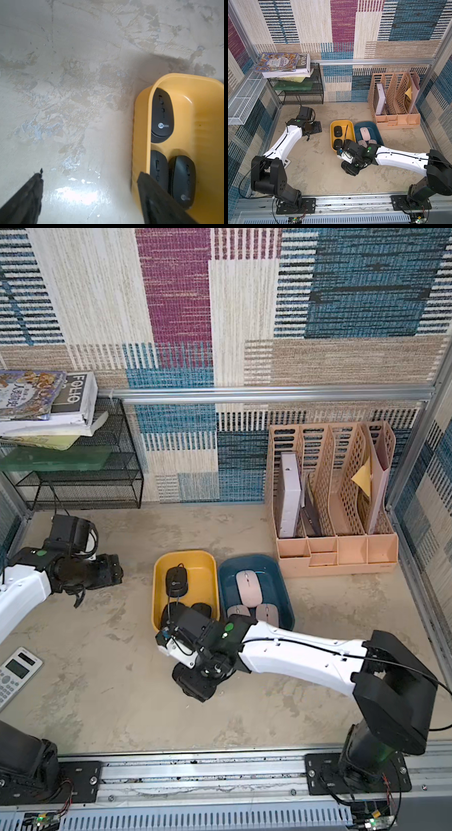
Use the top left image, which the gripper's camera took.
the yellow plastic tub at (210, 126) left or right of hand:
right
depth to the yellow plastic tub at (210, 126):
243 millimetres
